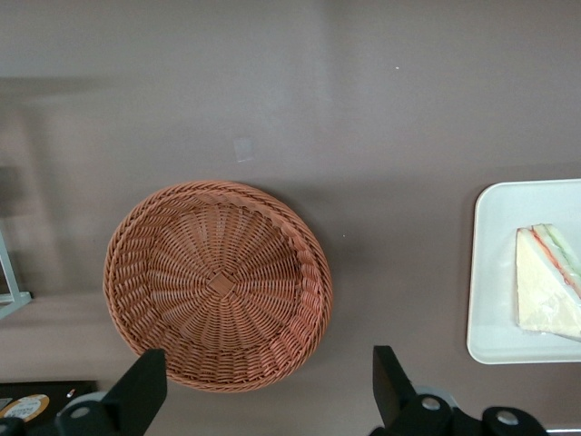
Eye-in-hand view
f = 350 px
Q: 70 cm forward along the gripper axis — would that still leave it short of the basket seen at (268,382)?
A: No.
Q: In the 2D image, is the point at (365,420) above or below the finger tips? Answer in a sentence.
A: In the 2D image, the point at (365,420) is below the finger tips.
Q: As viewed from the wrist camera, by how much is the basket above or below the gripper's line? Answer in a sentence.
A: Measured in the wrist cam image, the basket's vertical distance from the end effector's aim line is 21.4 cm down.
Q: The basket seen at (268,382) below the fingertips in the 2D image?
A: Yes.
